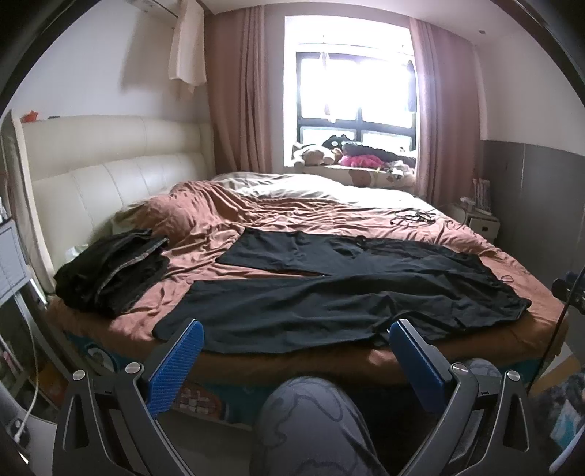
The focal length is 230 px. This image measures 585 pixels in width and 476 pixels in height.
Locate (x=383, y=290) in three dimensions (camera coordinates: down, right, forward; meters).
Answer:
(0.085, 0.210, 0.491)

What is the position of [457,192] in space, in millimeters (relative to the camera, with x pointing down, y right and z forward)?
(-544, 1465, 1570)

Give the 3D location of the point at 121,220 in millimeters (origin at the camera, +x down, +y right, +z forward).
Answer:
(-139, -727, 736)

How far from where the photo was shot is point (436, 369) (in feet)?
0.203

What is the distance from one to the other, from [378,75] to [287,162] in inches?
62.47

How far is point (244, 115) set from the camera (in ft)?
5.065

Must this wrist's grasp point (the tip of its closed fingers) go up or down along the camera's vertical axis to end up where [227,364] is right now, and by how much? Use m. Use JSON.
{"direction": "down", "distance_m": 0.147}

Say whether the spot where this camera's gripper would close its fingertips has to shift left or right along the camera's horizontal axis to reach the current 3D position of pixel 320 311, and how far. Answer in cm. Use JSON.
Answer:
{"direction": "right", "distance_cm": 5.4}

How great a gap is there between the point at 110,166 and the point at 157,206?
1.328ft

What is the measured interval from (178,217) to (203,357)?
0.622 metres

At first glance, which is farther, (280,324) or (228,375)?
(280,324)

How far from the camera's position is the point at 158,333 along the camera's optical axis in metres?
0.349

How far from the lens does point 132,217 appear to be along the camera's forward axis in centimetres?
74.1

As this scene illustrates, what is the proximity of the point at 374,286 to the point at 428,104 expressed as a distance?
69.58 inches

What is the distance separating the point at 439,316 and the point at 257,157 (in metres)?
1.762

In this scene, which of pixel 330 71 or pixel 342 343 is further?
pixel 330 71

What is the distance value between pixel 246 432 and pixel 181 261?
0.539 metres

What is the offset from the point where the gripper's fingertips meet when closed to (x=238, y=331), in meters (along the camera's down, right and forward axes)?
(0.103, -0.098, 0.242)

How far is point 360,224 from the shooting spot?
3.064ft

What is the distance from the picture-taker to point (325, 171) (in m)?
1.812

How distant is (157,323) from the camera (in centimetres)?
37.7

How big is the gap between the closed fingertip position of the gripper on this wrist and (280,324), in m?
0.280

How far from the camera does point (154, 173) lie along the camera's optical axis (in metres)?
1.073

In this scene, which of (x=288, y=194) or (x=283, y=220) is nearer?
(x=283, y=220)

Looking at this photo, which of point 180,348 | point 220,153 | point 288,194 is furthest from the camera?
point 220,153

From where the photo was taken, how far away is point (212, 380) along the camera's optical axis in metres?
0.337

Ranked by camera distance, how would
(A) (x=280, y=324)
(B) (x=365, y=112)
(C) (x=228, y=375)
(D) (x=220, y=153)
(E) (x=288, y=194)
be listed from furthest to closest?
(B) (x=365, y=112) → (D) (x=220, y=153) → (E) (x=288, y=194) → (A) (x=280, y=324) → (C) (x=228, y=375)
